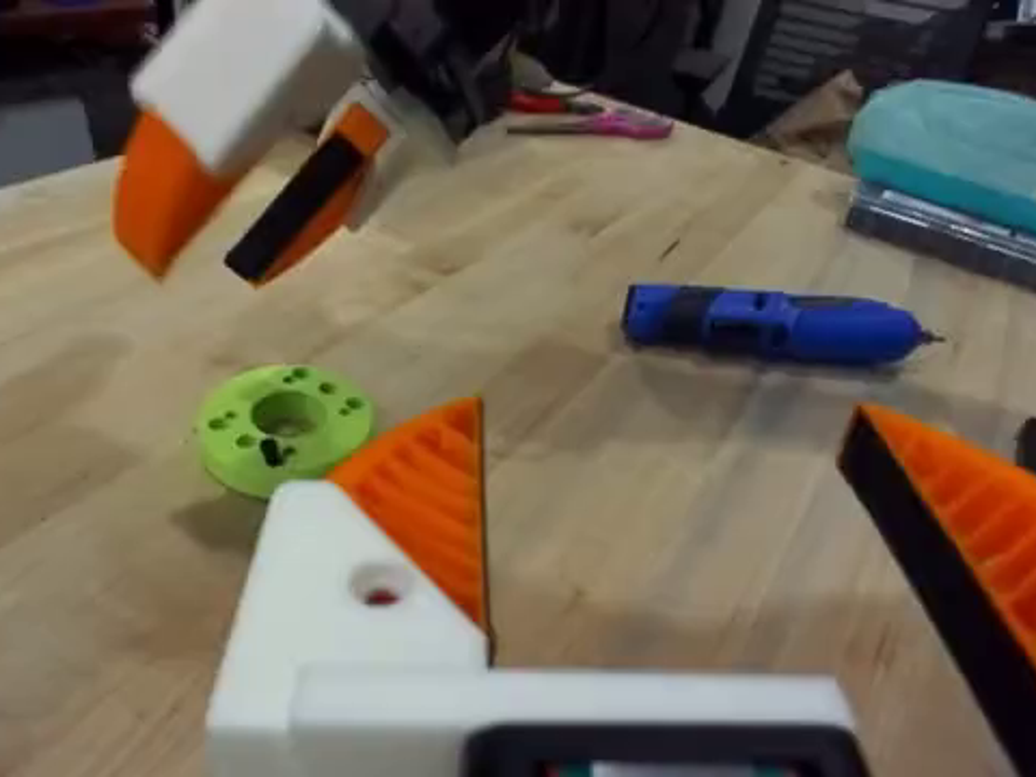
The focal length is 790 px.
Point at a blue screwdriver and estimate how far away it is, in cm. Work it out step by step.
Location: (769, 322)
Edges: (778, 362), (784, 291)
Size in the image = sqrt((784 - 778)^2 + (362 - 291)^2) = 71 px
Physical size: about 4.8 cm
Distance = focal length * physical size / size in the image = 790 * 4.8 / 71 = 53.4 cm
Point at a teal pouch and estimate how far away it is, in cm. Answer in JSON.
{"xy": [998, 139], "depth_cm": 70.3}
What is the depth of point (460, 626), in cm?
10.8
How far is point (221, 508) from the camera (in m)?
0.371
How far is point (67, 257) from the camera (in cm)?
52.7
